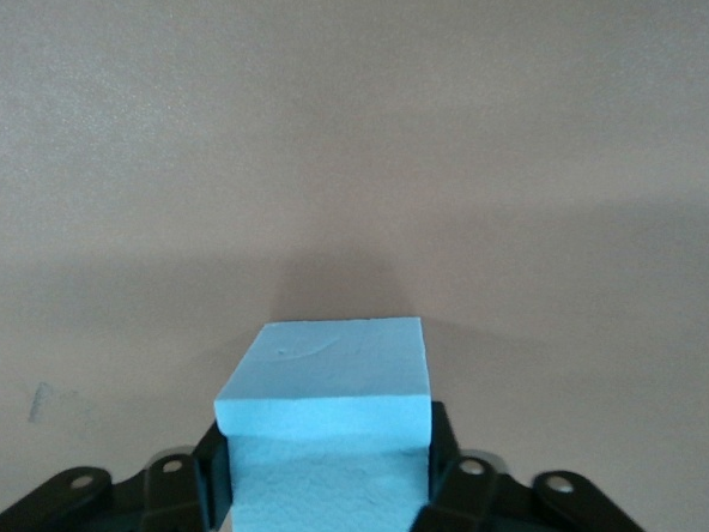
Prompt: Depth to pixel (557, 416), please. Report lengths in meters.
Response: 0.183 meters, roughly.

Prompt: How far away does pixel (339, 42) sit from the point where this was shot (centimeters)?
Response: 16.0 centimeters or so.

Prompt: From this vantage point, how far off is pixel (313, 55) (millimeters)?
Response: Somewhere near 162 millimeters.

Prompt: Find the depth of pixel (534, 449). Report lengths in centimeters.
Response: About 18.7 centimeters.

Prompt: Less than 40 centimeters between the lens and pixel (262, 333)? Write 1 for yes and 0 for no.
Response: 1

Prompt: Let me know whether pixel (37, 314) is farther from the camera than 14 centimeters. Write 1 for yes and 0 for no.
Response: 1

